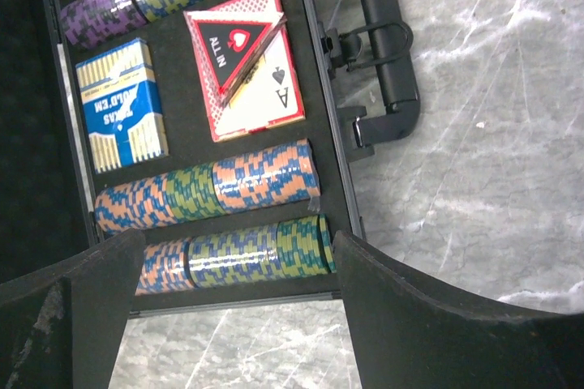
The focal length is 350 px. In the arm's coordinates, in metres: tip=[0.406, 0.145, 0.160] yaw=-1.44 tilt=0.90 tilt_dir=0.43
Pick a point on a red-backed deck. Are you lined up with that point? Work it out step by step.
Red-backed deck: at (269, 101)
Going straight down, the gripper lands at: (291, 217)
Offset right in the picture ≈ -0.013 m
Offset up in the picture ≈ 0.076 m
Picture right, in the arm's axes = (cos(yaw), sin(yaw)) = (cos(-1.44), sin(-1.44)) = (0.130, -0.991)
Picture up, in the arm's axes = (-sin(yaw), cos(yaw)) = (0.991, 0.130)
Move = offset right * picture right + offset up * picture up = -0.013 * (0.130, -0.991) + 0.076 * (0.991, 0.130) = (0.074, 0.023) m
New position = tip + move = (0.406, 0.145) + (0.074, 0.023) = (0.480, 0.168) m
Distance to move = sqrt(0.074^2 + 0.023^2) = 0.077 m
Lined up (within 0.02 m)? 0.077 >= 0.02, so no
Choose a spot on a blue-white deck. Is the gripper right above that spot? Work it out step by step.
Blue-white deck: at (121, 105)
Going straight down, the gripper lands at: (291, 217)
Offset right in the picture ≈ -0.132 m
Offset up in the picture ≈ 0.083 m
Picture right, in the arm's axes = (cos(yaw), sin(yaw)) = (cos(-1.44), sin(-1.44)) = (0.130, -0.991)
Picture up, in the arm's axes = (-sin(yaw), cos(yaw)) = (0.991, 0.130)
Move = offset right * picture right + offset up * picture up = -0.132 * (0.130, -0.991) + 0.083 * (0.991, 0.130) = (0.065, 0.142) m
New position = tip + move = (0.406, 0.145) + (0.065, 0.142) = (0.471, 0.287) m
Distance to move = sqrt(0.065^2 + 0.142^2) = 0.156 m
Lined up (within 0.02 m)? 0.156 >= 0.02, so no
